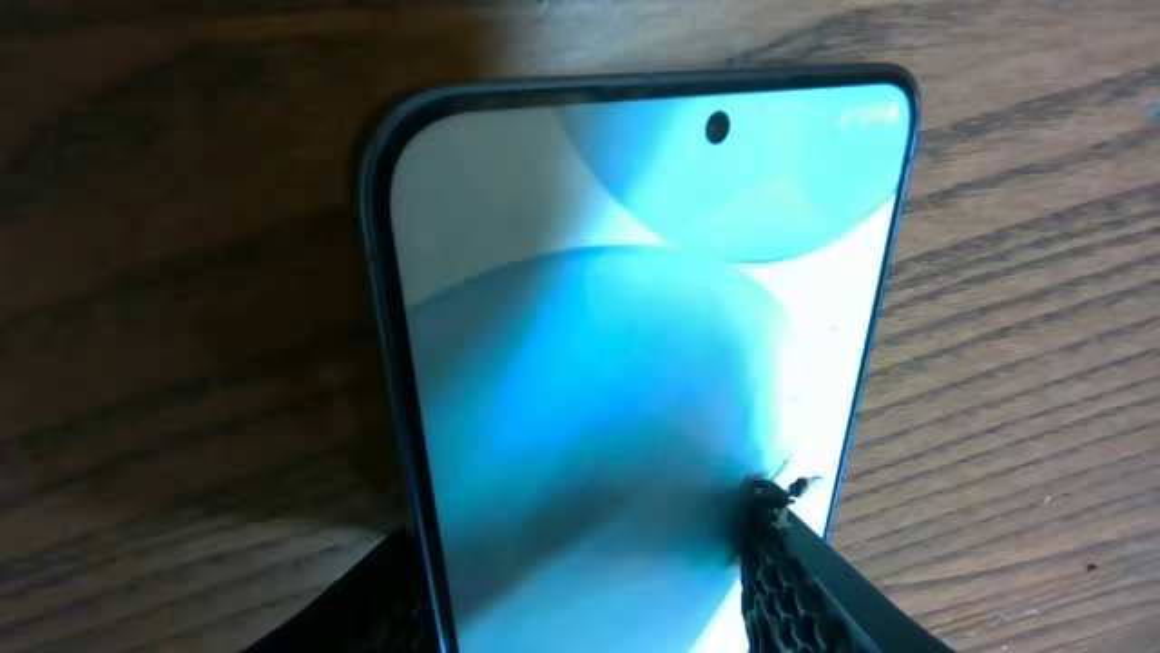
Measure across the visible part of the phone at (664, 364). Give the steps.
Real span ≈ 7.2 cm
Edges: (389, 377), (865, 355)
Span in pixels = √((865 − 389)² + (377 − 355)²) = 477 px
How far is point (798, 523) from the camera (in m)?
0.09
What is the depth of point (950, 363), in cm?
11.2
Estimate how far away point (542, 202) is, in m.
0.07
